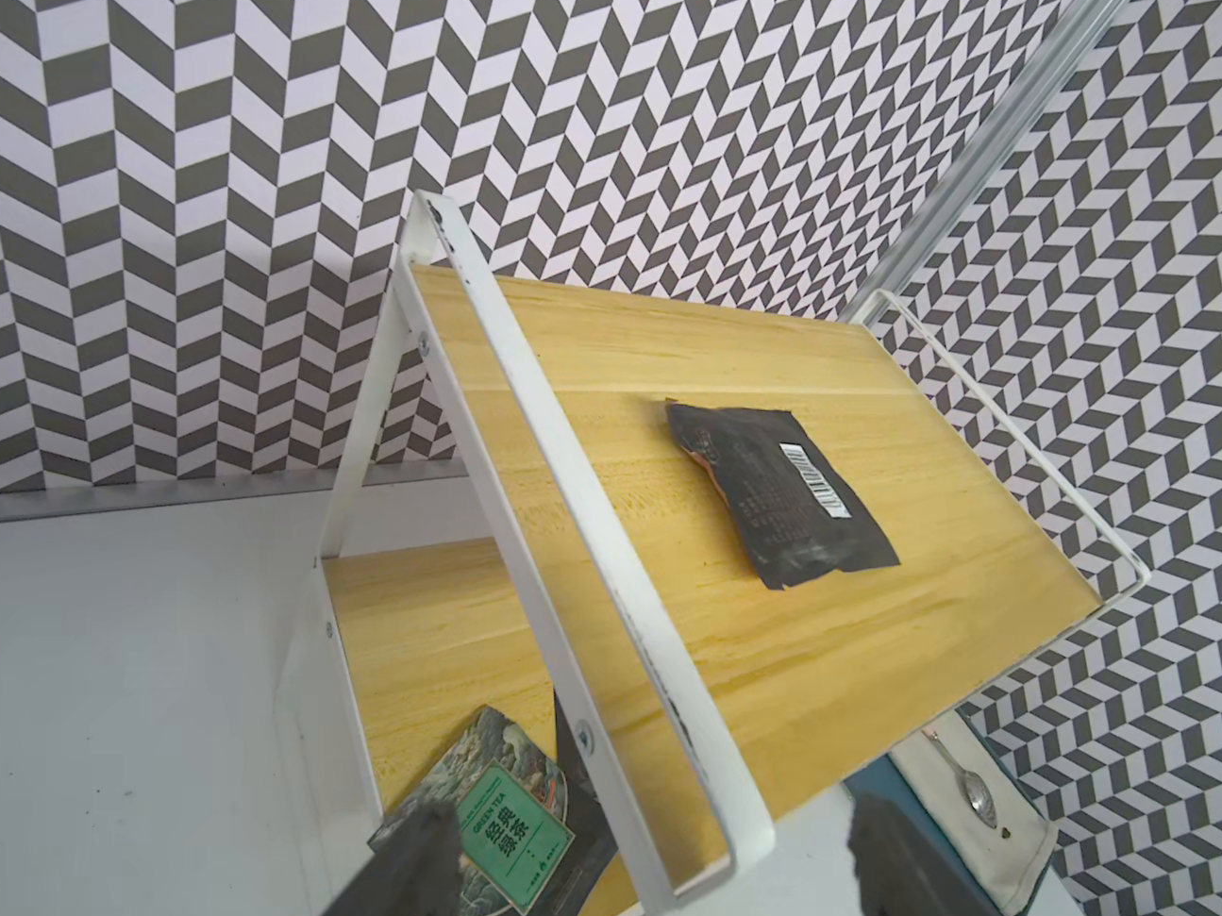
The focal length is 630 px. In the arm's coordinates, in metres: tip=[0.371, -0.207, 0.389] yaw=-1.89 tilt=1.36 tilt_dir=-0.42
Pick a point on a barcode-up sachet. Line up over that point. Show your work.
Barcode-up sachet: pixel (792, 449)
Where the gripper would land: (520, 879)
Gap right in the picture ≈ 0.100 m
Gap up in the picture ≈ 0.157 m
Picture right, in the arm's axes = (cos(yaw), sin(yaw)) = (cos(-1.89), sin(-1.89)) = (-0.314, -0.949)
Picture up, in the arm's axes = (-sin(yaw), cos(yaw)) = (0.949, -0.314)
Move = gap right · picture right + gap up · picture up = 0.100 · (-0.314, -0.949) + 0.157 · (0.949, -0.314) = (0.118, -0.144) m
New position = tip + move = (0.371, -0.207) + (0.118, -0.144) = (0.489, -0.351) m
Length of the move = √(0.118² + (-0.144)²) = 0.186 m
Lined up before moving (within 0.02 m)? 0.186 ≥ 0.02, so no
